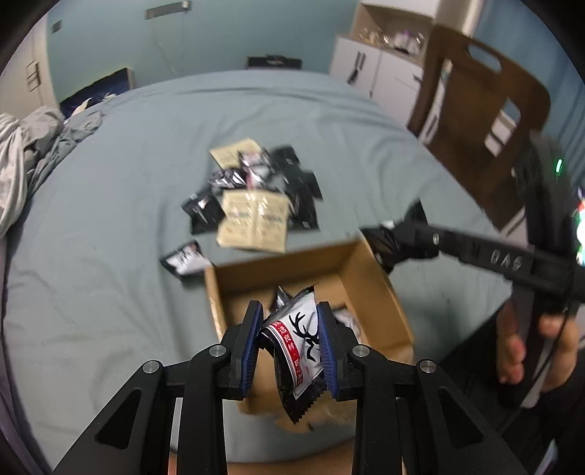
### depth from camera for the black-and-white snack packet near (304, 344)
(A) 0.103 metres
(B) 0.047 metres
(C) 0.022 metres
A

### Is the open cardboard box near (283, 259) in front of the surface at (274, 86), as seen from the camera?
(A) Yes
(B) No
A

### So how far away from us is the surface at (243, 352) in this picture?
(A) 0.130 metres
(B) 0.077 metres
B

